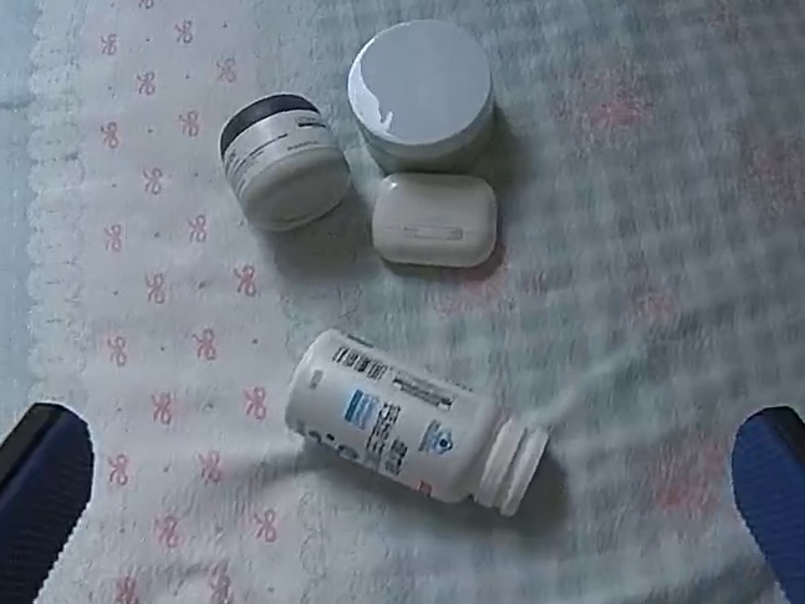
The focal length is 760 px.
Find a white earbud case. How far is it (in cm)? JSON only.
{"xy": [434, 221], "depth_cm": 35.5}
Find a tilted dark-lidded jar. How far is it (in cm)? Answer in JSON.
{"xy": [283, 163], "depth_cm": 33.5}
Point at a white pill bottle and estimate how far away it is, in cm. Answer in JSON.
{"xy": [411, 420], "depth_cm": 29.4}
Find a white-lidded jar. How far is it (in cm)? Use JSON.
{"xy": [421, 92], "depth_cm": 35.3}
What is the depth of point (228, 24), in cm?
42.5
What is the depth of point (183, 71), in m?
0.416
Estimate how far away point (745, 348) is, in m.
0.328
